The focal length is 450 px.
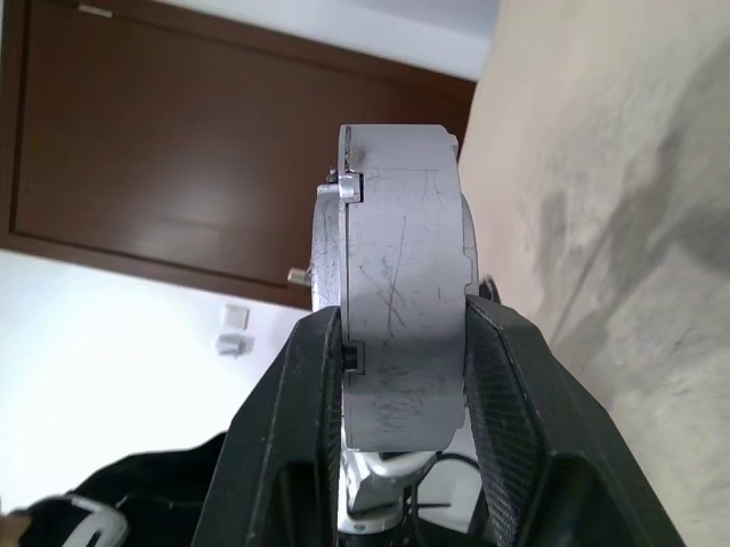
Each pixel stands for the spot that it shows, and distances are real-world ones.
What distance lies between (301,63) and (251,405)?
1.319 m

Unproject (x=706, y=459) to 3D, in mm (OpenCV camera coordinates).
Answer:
(146, 78, 185)

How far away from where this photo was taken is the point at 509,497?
0.230ft

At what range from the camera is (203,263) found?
1.374 m

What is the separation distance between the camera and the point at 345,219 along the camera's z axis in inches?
3.83

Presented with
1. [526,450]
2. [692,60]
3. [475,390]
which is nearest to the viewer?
[526,450]

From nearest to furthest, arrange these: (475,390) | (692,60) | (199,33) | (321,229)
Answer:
1. (475,390)
2. (321,229)
3. (692,60)
4. (199,33)

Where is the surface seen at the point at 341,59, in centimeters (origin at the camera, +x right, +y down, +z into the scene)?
(-4.3, -58.7, 123.0)

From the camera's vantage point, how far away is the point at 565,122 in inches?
14.38

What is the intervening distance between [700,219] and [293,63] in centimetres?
121.0

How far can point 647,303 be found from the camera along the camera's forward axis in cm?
23.6

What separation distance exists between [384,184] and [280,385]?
52 mm

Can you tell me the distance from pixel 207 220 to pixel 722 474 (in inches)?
52.23

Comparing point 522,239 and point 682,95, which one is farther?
point 522,239

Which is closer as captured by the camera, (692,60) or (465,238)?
(465,238)

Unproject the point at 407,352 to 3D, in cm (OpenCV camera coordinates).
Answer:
(1.0, 1.7, 9.4)

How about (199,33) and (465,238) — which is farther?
(199,33)

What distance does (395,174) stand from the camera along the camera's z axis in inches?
4.01

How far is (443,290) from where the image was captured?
9.4 cm

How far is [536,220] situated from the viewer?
0.381 metres

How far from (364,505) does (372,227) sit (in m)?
0.300

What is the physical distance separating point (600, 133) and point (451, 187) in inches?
10.71

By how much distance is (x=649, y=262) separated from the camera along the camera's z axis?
24.2 cm
